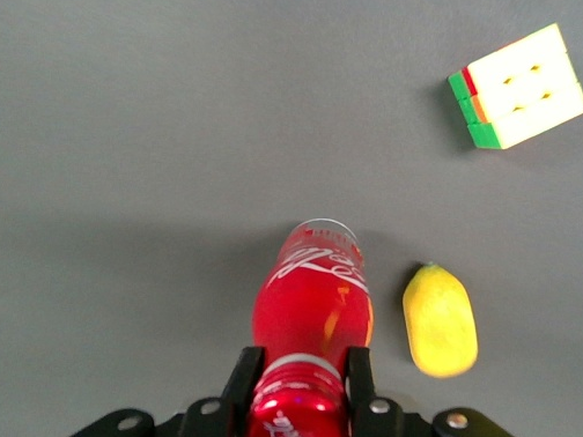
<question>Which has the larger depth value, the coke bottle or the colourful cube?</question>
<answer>the colourful cube</answer>
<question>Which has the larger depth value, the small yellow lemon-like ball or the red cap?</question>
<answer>the small yellow lemon-like ball</answer>
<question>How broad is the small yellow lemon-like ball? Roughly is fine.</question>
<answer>5 cm</answer>
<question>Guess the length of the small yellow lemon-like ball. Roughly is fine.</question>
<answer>8 cm</answer>
